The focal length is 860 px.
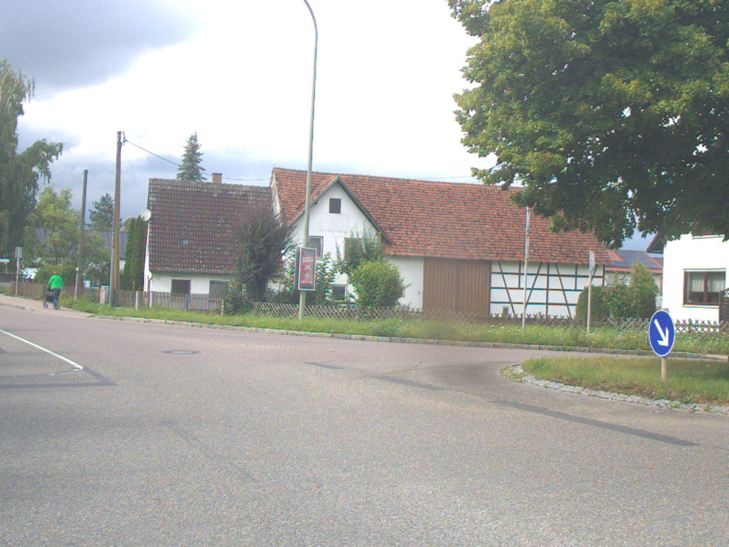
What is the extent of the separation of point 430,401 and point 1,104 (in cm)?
7821

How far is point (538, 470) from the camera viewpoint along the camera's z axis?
6.99 meters

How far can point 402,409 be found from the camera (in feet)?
33.6

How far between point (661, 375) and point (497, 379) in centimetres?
262

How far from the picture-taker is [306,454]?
7.40 metres

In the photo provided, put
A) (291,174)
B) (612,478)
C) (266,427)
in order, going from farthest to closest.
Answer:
(291,174)
(266,427)
(612,478)

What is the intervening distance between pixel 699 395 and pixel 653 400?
553 millimetres

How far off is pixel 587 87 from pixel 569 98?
29 centimetres

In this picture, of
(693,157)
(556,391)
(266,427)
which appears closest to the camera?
(266,427)

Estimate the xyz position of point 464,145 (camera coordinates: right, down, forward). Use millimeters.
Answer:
(1624, -1980, 14056)

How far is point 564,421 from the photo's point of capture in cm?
953

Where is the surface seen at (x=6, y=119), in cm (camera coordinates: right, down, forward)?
(-3174, -1303, 7615)

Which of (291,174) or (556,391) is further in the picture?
(291,174)

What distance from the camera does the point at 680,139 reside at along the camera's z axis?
1598 cm

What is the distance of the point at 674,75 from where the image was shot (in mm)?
11805

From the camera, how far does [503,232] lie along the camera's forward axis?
54.0 metres

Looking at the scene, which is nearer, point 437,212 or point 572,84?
point 572,84

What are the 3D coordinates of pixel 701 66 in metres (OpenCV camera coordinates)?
(4.47, -2.61, 11.50)

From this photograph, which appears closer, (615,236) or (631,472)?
(631,472)

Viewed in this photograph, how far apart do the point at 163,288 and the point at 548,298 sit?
2332 centimetres

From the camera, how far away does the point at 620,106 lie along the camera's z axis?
1302cm

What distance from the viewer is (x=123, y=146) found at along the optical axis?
42089 mm

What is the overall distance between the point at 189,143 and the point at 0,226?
1713 cm
